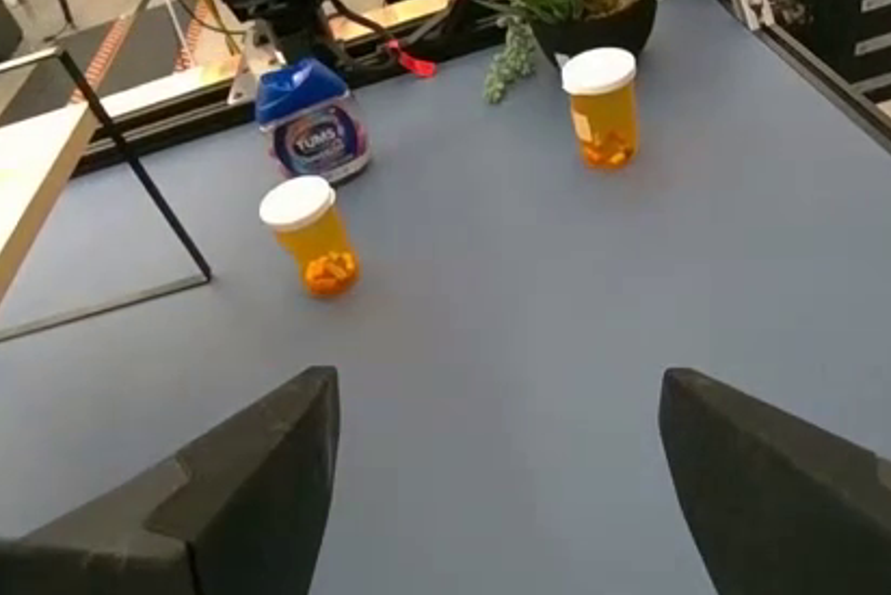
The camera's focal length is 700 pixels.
check: width of the bottle near (306, 104) < 4.3 centimetres?
No
How far away does the white cap near (597, 72) sit from the point where this was shot? [cm]
43.7
What is the direct line distance between the white cap near (597, 72) and the bottle near (306, 104)? [cm]
20.4
the depth at the bottle near (306, 104)? [cm]
50.0
